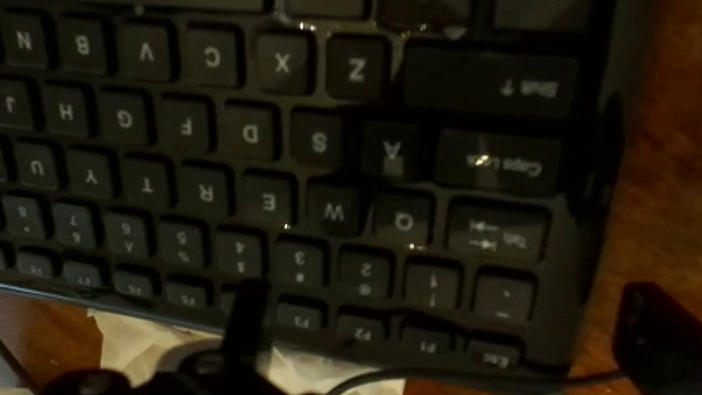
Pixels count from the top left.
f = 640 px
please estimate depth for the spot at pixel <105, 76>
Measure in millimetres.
176mm
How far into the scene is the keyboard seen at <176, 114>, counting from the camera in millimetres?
172mm
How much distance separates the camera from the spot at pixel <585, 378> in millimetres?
188mm
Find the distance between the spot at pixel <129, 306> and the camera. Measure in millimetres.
210mm
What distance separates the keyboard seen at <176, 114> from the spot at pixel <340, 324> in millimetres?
75mm
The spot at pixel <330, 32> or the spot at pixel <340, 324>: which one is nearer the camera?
the spot at pixel <330, 32>
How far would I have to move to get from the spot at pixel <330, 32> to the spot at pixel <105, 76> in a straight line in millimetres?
66mm
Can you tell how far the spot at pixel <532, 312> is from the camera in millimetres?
170mm
